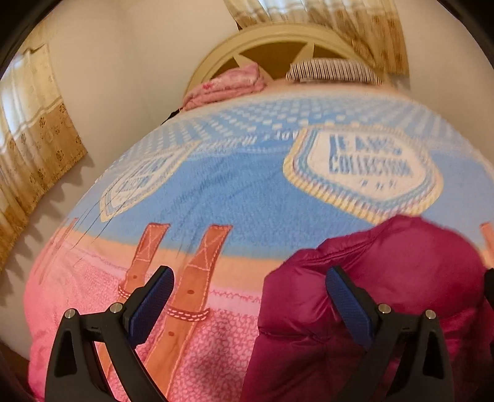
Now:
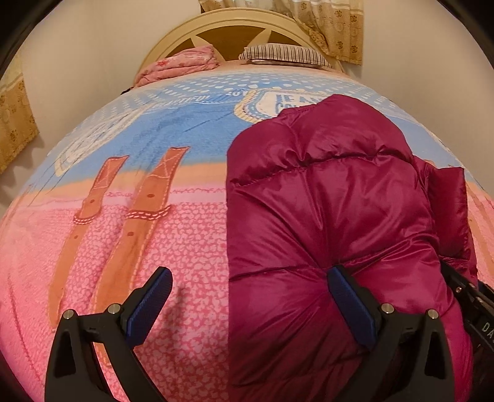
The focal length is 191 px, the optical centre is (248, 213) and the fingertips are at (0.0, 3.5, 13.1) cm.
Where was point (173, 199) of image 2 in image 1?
[211, 301]
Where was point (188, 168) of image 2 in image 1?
[229, 262]
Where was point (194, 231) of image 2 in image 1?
[229, 344]
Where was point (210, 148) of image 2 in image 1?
[253, 233]
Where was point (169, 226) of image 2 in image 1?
[206, 333]
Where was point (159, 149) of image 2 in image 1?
[201, 222]
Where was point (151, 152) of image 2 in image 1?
[192, 225]
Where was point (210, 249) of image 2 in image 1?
[241, 364]
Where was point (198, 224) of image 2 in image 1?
[233, 337]
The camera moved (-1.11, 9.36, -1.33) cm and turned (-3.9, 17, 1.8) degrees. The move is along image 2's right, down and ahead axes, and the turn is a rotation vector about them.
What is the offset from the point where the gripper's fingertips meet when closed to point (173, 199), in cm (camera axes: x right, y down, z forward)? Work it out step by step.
In image 1: (211, 301)
Lens distortion: too large to triangulate
Estimated depth ~ 17.6 cm
Right of the camera ~ -7.4 cm
Down from the camera ~ -1.4 cm
Offset = (right, down, depth) - fingertips = (-7.4, -1.4, 17.6) - (0.0, 3.5, 13.1) = (-7.4, -4.9, 4.5) cm
Would closing now pinch that exact spot? no
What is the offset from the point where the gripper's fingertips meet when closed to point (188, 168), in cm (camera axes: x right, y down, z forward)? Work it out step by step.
In image 1: (229, 262)
Lens distortion: small
Without the rotation = (229, 262) rotated by (3.9, -17, -1.8) degrees = (170, 253)
Parallax in y = 253 - 168 = 85 px
Pixels from centre = 253 - 213 = 40 px
Depth = (focal length * move down - pixels from centre * move ahead) / parallax = (191 * 9.36 - 40 * (-1.33)) / 85 = (1787.76 - (-53.2)) / 85 = 1840.96 / 85 = 21.7 cm
Right of the camera ~ -7.1 cm
Down from the camera ~ -5.3 cm
Offset = (right, down, depth) - fingertips = (-7.1, -5.3, 21.7) - (0.0, 3.5, 13.1) = (-7.1, -8.8, 8.6) cm
Would closing now pinch that exact spot? no
